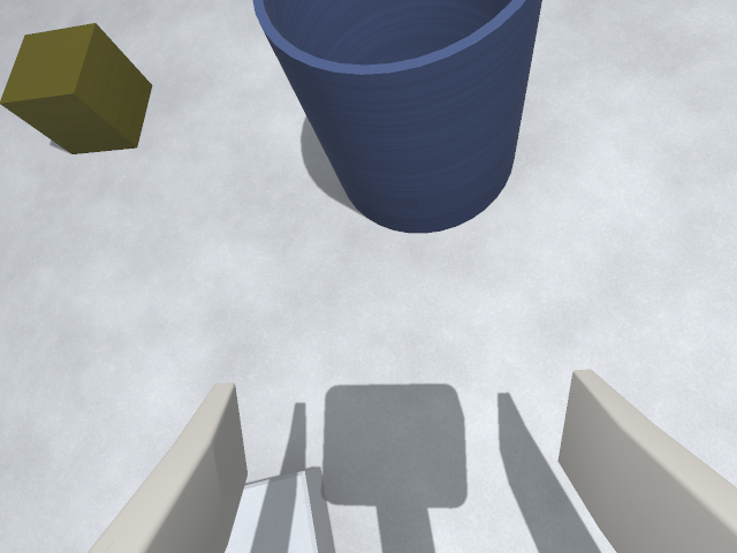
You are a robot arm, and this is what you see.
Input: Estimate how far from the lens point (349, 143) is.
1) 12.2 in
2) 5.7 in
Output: 2) 5.7 in
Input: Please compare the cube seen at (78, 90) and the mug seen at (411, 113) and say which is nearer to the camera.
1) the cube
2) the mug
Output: 2) the mug
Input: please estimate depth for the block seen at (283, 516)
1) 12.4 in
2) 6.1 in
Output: 2) 6.1 in
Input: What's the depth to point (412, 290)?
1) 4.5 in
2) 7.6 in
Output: 2) 7.6 in
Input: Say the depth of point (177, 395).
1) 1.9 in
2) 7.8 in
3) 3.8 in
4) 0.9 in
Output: 2) 7.8 in
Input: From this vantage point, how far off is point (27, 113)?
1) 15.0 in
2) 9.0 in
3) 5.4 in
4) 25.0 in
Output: 2) 9.0 in
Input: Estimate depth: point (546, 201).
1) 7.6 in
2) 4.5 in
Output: 1) 7.6 in
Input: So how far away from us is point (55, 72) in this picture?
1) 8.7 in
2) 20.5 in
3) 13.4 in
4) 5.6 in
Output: 1) 8.7 in
